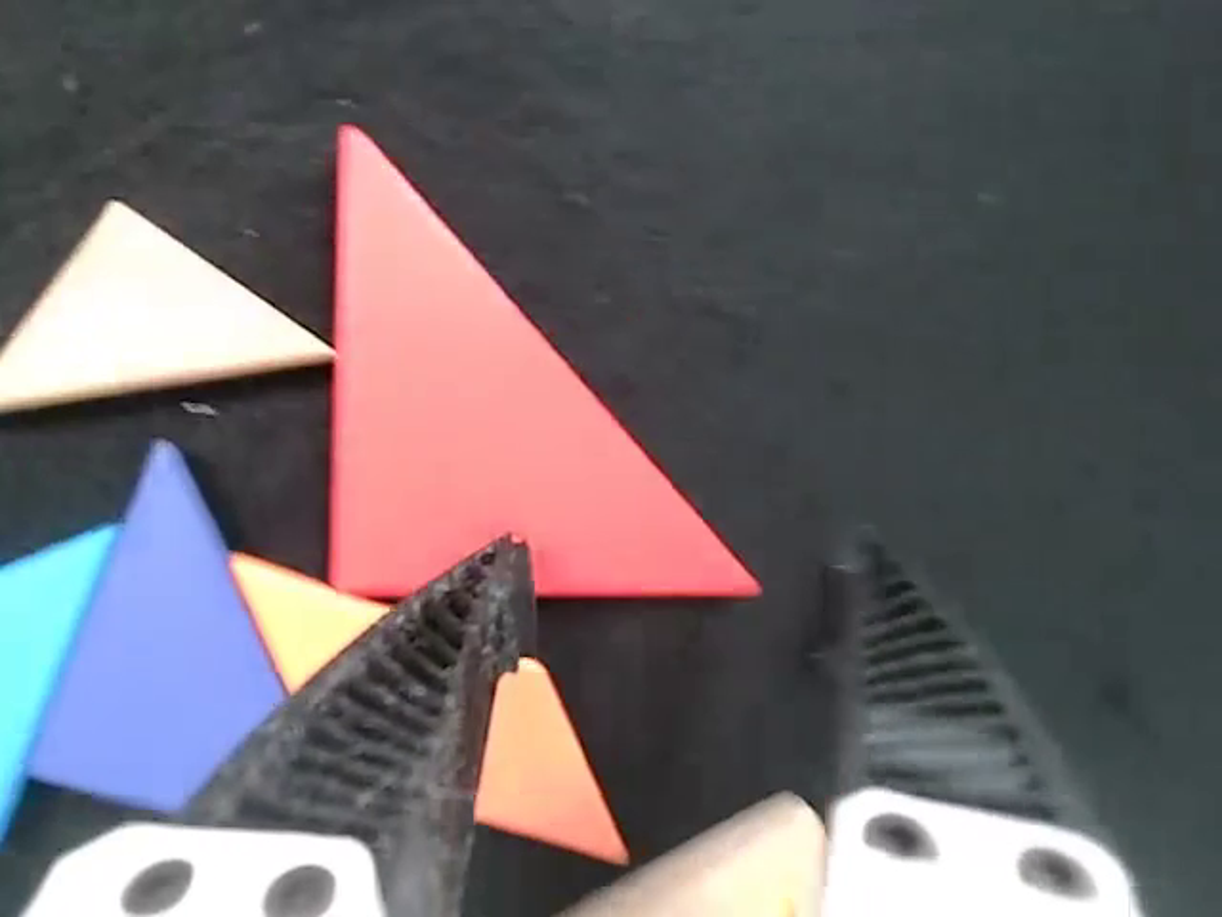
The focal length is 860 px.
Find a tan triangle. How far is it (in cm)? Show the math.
Pixel: (146, 316)
Edges: (140, 214), (167, 387)
Apparent span = sqrt((167 - 140)^2 + (387 - 214)^2) = 175 px
True span ≈ 2.6 cm
Depth = focal length * true span / apparent span = 860 * 2.6 / 175 = 12.8 cm
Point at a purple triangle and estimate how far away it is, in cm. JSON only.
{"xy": [146, 652], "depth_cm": 12.8}
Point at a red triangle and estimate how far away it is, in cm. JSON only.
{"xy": [459, 461], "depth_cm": 14.3}
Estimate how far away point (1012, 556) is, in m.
0.178
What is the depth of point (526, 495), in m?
0.146
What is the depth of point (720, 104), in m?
0.159
